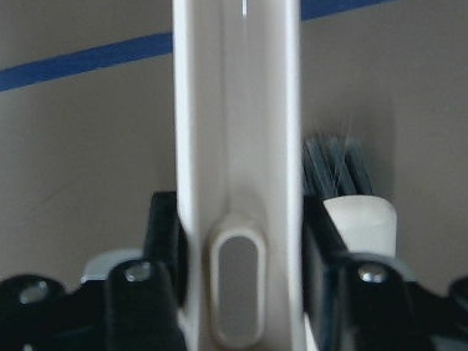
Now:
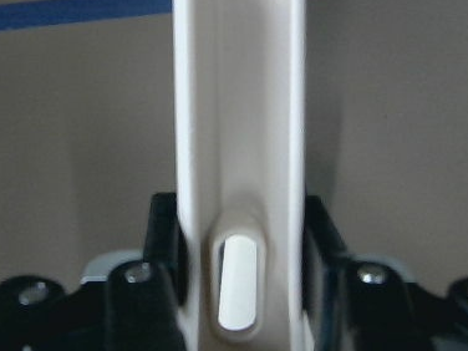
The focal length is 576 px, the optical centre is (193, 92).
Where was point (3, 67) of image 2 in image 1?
[95, 101]
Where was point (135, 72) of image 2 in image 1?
hidden
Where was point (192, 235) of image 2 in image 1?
moved
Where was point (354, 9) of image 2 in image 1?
[393, 18]
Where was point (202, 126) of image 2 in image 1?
moved
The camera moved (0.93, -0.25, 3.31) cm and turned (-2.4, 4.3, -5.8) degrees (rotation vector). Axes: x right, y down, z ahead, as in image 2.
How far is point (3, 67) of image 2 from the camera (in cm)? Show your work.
Same point in image 1: (95, 101)
Lens distortion: small
With the camera's turn undone = (95, 101) rotated by (2.4, -4.3, 5.8) degrees = (51, 65)
Disparity in x = 51 − 3 = 48 px
Pixels from centre = 51 − 193 = -142 px
Depth = (focal length × move right − pixels from centre × move ahead) ÷ disparity = (576 × 0.93 − (-142) × 3.31) ÷ 48 = (535.68 − (-470.02)) ÷ 48 = 1005.7 ÷ 48 = 21.0 cm
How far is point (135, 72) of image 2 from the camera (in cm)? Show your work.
Same point in image 1: hidden, so can't triangulate
Depth ≈ 21.8 cm
